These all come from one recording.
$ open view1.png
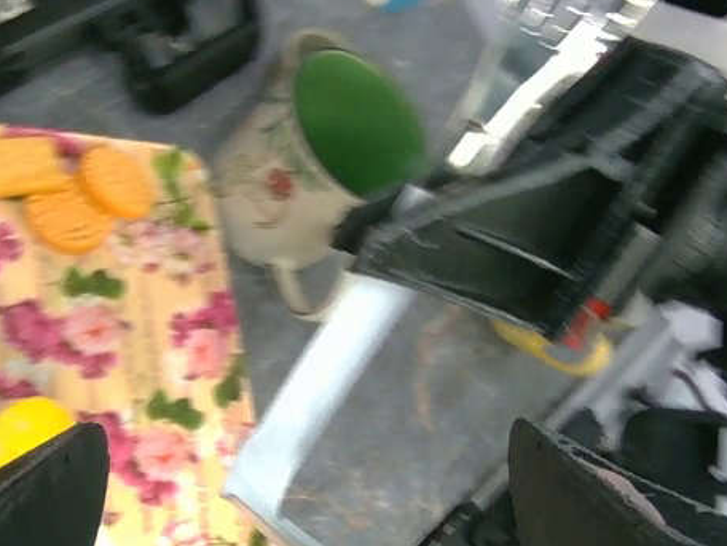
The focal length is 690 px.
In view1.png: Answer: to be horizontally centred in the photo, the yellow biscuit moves right.
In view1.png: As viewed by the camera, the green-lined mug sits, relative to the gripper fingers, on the left.
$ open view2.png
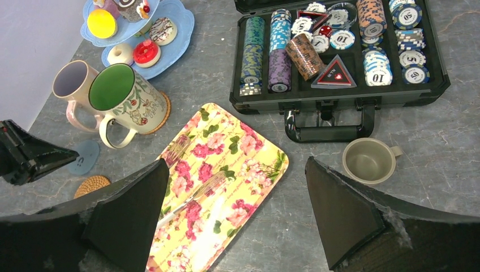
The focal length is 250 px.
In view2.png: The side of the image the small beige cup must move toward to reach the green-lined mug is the left.
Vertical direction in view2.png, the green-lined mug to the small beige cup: down.
